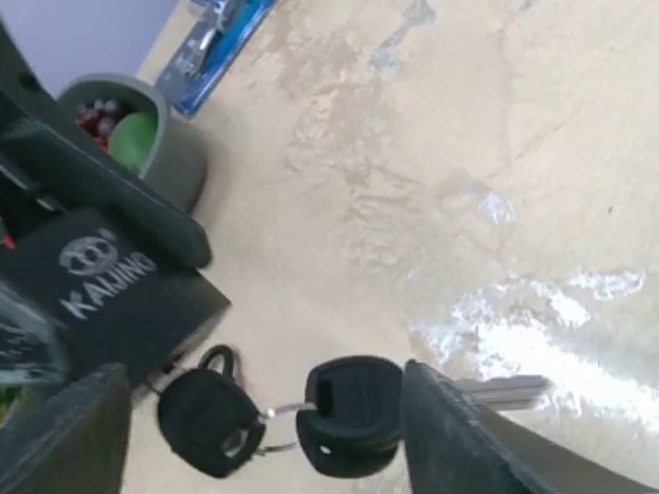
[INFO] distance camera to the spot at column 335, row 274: 42.0 cm
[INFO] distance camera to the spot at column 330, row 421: 17.7 cm
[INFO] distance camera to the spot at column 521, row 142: 37.8 cm
